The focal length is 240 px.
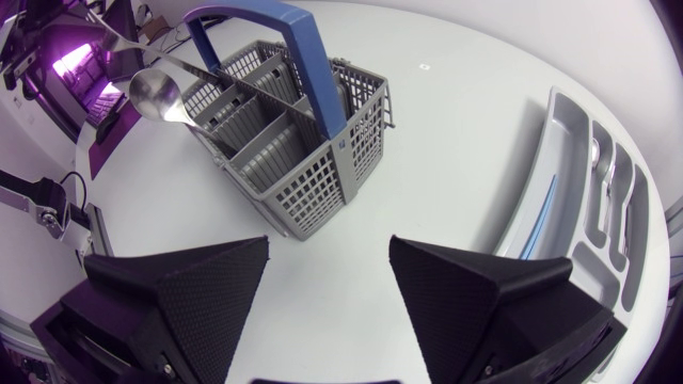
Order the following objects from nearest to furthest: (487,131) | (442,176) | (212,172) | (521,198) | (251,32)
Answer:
(521,198) → (442,176) → (487,131) → (212,172) → (251,32)

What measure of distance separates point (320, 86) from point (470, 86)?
1.091 feet

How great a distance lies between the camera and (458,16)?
18.09 inches

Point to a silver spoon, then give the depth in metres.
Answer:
(157,96), 0.159 metres

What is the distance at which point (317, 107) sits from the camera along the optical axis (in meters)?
0.148

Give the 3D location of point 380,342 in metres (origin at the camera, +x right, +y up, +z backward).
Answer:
(0.047, -0.157, -0.192)

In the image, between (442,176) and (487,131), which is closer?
(442,176)

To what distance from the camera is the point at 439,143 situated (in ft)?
0.969

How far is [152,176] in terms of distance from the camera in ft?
1.186

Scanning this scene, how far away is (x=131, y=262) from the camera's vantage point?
4.4 cm

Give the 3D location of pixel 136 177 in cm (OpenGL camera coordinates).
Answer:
(-39.4, 0.4, -37.2)

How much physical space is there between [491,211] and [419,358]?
180 mm

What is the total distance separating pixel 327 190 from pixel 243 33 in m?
0.658

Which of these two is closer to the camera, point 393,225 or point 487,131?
point 393,225

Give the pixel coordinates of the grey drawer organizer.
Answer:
[555,170]

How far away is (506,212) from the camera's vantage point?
23.1 cm

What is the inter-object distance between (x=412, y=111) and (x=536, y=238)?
0.243 m

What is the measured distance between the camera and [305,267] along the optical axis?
9.64 inches

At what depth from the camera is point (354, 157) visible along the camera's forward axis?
21.7 centimetres

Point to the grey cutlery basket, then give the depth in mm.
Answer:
(288,144), 223 mm
